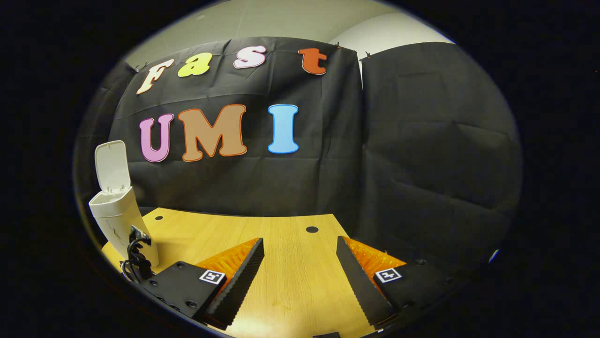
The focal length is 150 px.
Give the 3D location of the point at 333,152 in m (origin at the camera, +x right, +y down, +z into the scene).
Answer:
(0.218, -0.197, 0.822)

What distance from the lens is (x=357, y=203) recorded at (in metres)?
0.933

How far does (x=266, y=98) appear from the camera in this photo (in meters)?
0.691

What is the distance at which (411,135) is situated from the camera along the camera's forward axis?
1.722 feet

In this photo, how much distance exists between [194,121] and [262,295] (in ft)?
3.027

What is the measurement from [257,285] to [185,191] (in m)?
0.724

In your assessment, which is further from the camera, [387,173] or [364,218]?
[364,218]

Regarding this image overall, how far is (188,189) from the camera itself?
0.742 meters

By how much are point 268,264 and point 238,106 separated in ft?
2.679

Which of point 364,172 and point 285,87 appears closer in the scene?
point 285,87

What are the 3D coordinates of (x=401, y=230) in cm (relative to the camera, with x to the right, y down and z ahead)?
(53.6, 26.6, 61.1)

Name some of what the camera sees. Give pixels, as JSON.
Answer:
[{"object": "bin", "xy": [119, 220]}]

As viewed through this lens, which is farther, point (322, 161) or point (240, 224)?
point (322, 161)

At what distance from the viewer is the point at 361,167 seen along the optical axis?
0.881m

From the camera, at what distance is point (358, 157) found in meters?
0.855

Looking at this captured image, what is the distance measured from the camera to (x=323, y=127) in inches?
30.49

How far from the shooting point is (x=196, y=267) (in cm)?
7.1

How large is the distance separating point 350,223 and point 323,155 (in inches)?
21.57
